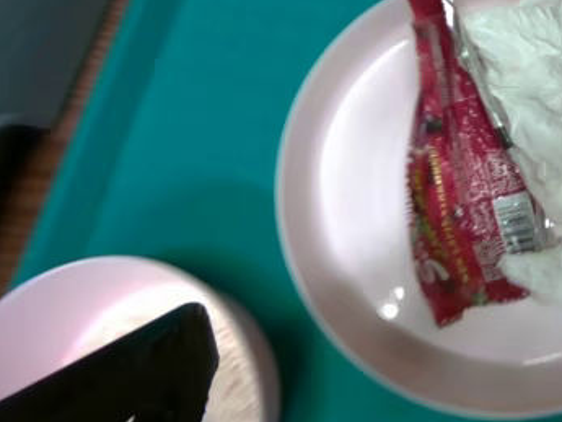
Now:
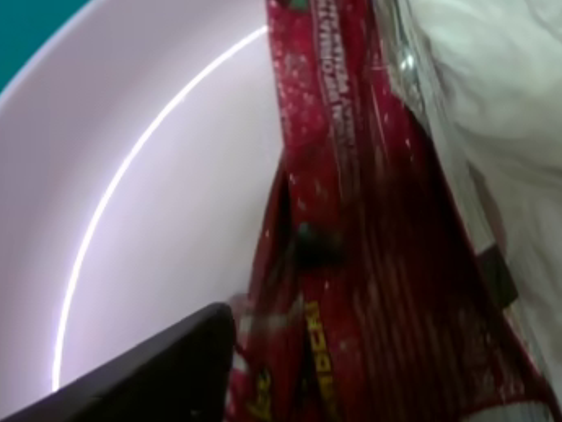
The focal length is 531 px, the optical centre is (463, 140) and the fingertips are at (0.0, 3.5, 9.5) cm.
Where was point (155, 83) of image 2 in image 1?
[366, 60]
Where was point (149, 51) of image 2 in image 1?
[364, 47]
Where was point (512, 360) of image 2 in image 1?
[513, 175]
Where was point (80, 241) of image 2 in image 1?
[334, 118]
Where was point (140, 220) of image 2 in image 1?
[360, 114]
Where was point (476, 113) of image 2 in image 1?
[497, 76]
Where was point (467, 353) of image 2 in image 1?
[494, 172]
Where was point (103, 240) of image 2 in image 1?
[343, 123]
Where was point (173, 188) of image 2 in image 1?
[374, 101]
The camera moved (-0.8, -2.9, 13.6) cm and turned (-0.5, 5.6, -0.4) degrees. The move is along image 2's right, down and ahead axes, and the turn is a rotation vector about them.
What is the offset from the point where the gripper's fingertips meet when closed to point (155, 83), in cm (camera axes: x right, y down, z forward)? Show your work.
Match in image 1: (366, 60)
Lens distortion: small
With the camera's turn undone = (366, 60) rotated by (0.5, -5.6, 0.4) degrees = (312, 52)
Shift in x = 312 - 155 = 157 px
Pixels from centre = 312 - 463 = -151 px
Depth = (focal length × move right - pixels from centre × move ahead) / shift = (531 × (-0.8) - (-151) × 13.6) / 157 = (-424.8 - (-2053.6)) / 157 = 1628.8 / 157 = 10.4 cm
Right of the camera = (x - centre x) × depth / focal length = (155 - 463) × 10.4 / 531 = -6.0 cm
Down from the camera = (y - centre y) × depth / focal length = (83 - 140) × 10.4 / 531 = -1.1 cm
From the fingertips = (right, down, depth) - fingertips = (-6.0, -1.1, 10.4) - (0.0, 3.5, 9.5) = (-6.0, -4.6, 0.9) cm
Would closing now pinch that exact spot? no
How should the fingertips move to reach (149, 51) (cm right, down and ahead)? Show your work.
Match in image 1: (364, 47)
Lens distortion: small
With the camera's turn undone = (364, 47) rotated by (0.5, -5.6, 0.4) degrees = (310, 39)
Shift in x = 310 - 149 = 161 px
Pixels from centre = 310 - 463 = -153 px
Depth = (focal length × move right - pixels from centre × move ahead) / shift = (531 × (-0.8) - (-153) × 13.6) / 161 = (-424.8 - (-2080.8)) / 161 = 1656 / 161 = 10.3 cm
Right of the camera = (x - centre x) × depth / focal length = (149 - 463) × 10.3 / 531 = -6.1 cm
Down from the camera = (y - centre y) × depth / focal length = (51 - 140) × 10.3 / 531 = -1.7 cm
From the fingertips = (right, down, depth) - fingertips = (-6.1, -1.7, 10.3) - (0.0, 3.5, 9.5) = (-6.1, -5.2, 0.8) cm
Would closing now pinch that exact spot? no
